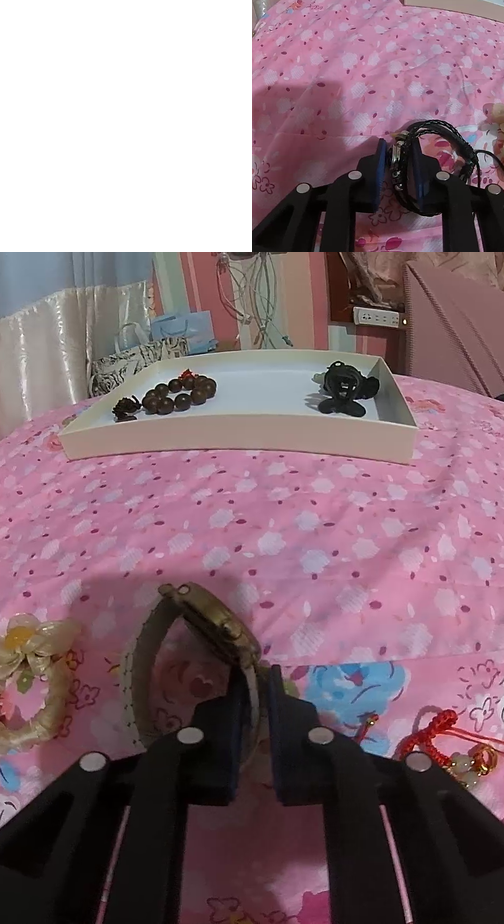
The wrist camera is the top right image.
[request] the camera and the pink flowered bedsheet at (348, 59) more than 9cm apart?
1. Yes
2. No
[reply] 1
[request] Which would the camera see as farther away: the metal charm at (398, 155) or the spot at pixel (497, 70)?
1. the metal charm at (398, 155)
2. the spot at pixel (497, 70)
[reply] 2
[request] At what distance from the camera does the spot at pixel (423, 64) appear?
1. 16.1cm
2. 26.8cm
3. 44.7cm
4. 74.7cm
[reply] 1
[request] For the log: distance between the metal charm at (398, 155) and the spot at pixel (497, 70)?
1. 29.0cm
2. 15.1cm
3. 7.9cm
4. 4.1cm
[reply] 2
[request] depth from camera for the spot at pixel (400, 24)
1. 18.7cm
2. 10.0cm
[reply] 1
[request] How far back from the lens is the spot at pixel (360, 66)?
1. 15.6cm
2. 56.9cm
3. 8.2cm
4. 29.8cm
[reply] 1
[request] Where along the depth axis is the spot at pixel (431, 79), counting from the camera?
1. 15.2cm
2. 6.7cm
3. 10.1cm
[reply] 1
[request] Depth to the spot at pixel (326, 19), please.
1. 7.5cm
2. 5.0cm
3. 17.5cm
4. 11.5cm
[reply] 3
